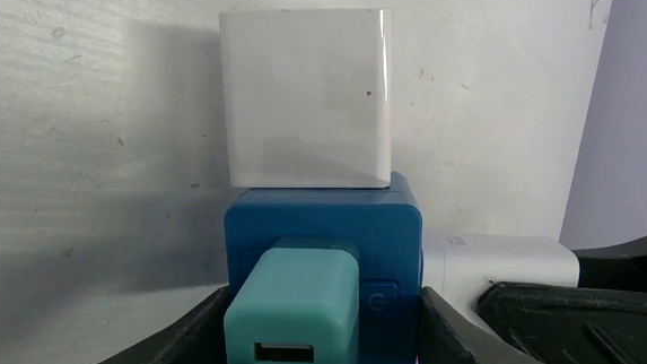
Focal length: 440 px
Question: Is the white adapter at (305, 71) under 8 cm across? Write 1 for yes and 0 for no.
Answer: 1

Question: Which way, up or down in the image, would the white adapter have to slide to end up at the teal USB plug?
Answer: down

